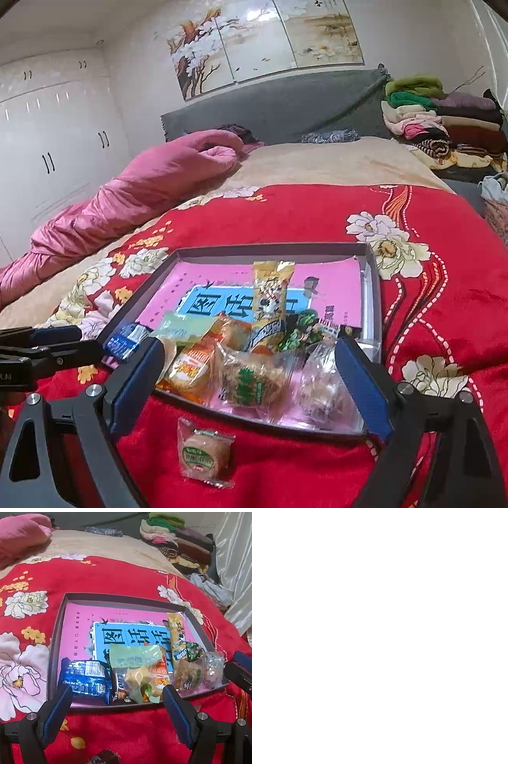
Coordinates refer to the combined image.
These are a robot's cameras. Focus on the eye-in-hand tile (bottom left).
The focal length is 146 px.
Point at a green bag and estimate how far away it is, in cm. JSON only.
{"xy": [133, 661], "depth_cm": 19.8}
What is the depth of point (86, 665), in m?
0.18
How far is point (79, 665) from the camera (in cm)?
18.3
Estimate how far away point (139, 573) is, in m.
0.50
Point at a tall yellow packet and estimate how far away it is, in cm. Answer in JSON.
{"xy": [177, 637], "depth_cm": 23.2}
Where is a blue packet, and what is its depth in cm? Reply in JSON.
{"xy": [84, 677], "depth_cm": 17.4}
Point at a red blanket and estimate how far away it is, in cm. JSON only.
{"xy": [98, 580], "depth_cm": 39.1}
